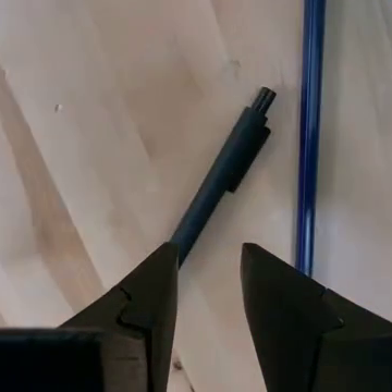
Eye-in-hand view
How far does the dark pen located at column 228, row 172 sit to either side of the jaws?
Right: 0.7 centimeters.
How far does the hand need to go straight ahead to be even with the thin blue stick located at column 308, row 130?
About 3.8 centimeters.
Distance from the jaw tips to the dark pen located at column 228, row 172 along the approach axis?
About 3.8 centimeters.
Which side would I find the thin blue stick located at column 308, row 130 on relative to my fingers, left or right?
Right.
